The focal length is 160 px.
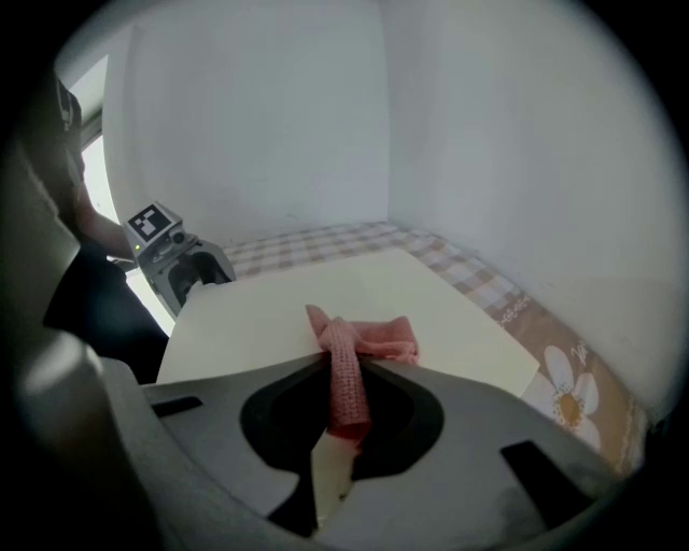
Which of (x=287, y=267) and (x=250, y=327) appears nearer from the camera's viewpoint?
(x=250, y=327)

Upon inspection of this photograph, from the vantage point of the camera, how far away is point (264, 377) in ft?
0.211

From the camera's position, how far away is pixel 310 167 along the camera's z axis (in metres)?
0.512

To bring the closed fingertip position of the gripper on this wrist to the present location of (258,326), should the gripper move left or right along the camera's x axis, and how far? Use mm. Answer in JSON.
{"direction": "left", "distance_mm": 75}

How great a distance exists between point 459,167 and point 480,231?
6.94 inches

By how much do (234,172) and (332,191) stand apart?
35.6cm

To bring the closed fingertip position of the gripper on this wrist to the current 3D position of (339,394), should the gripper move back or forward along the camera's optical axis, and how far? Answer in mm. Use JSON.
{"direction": "back", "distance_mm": 33}

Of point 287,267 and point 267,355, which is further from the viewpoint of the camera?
point 287,267

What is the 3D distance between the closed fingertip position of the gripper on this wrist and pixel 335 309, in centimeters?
5.3

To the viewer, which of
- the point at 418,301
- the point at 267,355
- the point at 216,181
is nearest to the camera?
the point at 267,355

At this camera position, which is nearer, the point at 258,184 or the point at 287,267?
the point at 287,267

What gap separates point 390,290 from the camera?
7.01 inches

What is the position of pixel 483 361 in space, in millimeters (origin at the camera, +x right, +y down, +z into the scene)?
(110, 71, 96)

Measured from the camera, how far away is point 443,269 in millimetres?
315

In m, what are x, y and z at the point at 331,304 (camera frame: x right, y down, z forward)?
(-0.015, 0.033, 0.164)

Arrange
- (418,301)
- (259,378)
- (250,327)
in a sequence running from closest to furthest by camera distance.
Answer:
(259,378), (250,327), (418,301)

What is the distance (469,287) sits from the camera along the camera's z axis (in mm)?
260

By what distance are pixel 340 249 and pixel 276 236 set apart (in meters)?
0.269

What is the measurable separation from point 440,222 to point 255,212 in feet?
2.040

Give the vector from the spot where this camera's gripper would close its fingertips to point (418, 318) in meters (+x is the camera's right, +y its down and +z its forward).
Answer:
(0.075, -0.010, 0.034)

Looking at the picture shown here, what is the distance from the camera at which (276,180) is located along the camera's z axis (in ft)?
1.636

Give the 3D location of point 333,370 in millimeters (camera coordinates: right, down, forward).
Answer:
(-7, 57, 84)

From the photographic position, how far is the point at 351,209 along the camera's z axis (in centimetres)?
63.7

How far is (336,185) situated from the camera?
22.53 inches

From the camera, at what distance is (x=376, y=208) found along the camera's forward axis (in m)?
0.667

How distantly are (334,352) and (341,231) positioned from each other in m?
0.477

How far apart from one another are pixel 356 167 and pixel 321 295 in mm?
575
